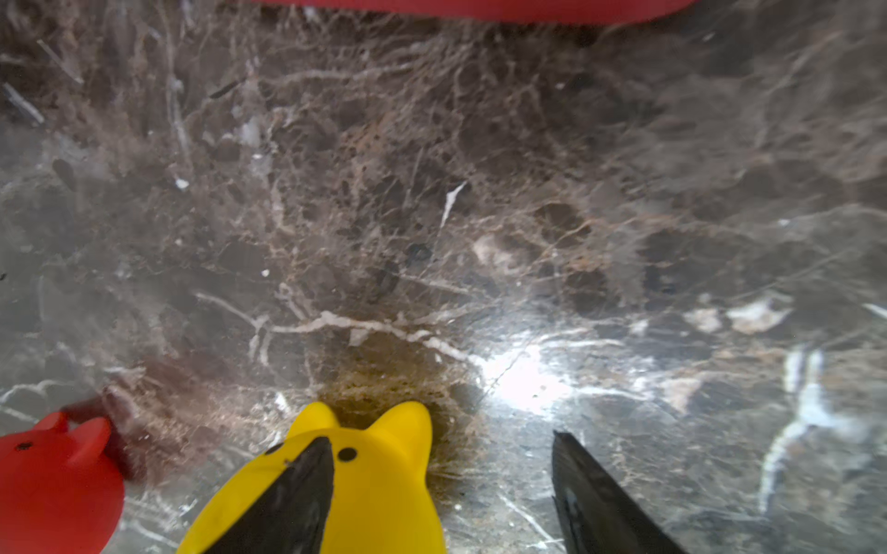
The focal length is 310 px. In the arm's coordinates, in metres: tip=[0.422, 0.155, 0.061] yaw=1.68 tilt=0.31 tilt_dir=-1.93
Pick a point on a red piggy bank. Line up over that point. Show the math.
Red piggy bank: at (75, 502)
Where the gripper would land: (474, 361)
Offset right in the image ≈ -0.279 m
Offset up in the image ≈ -0.141 m
Image right, in the arm's axes = (cos(yaw), sin(yaw)) = (cos(1.68), sin(1.68)) = (-0.109, 0.994)
Image up, in the arm's axes = (-sin(yaw), cos(yaw)) = (-0.994, -0.109)
Move = offset right * image right + offset up * image up = -0.279 * (-0.109, 0.994) + (-0.141) * (-0.994, -0.109) = (0.171, -0.262) m
Goal = tip + move = (0.422, 0.155) + (0.171, -0.262) = (0.593, -0.107) m
Distance to move = sqrt(0.171^2 + (-0.262)^2) = 0.313 m
Lined up already (within 0.02 m)? 0.313 >= 0.02, so no
